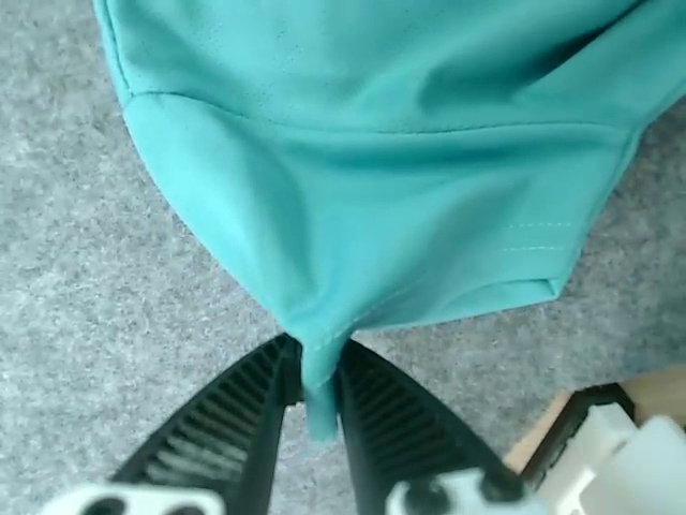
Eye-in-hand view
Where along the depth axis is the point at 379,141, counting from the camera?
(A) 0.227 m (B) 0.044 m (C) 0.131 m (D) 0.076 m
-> (C) 0.131 m
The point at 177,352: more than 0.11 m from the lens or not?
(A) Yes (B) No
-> (A) Yes
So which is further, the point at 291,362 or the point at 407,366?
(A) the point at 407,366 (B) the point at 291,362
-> (A) the point at 407,366
